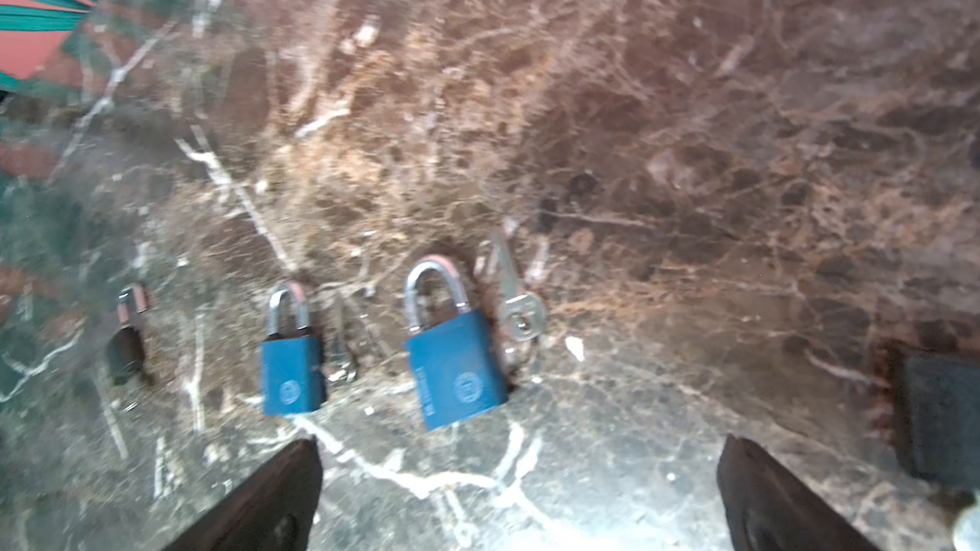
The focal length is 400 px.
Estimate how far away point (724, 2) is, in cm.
12.9
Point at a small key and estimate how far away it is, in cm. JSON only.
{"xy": [519, 310], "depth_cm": 15.7}
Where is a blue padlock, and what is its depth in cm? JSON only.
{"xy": [460, 379], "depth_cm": 15.1}
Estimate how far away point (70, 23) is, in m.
0.456
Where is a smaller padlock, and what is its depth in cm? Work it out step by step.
Pixel: (125, 344)
Edges: (124, 383), (128, 286)
Apparent size = √((128 − 124)² + (383 − 286)²) = 97 px
Physical size ≈ 7.0 cm
Distance = focal length × physical size ÷ apparent size = 400 × 7.0 ÷ 97 = 28.9 cm
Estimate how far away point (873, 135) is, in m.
0.110
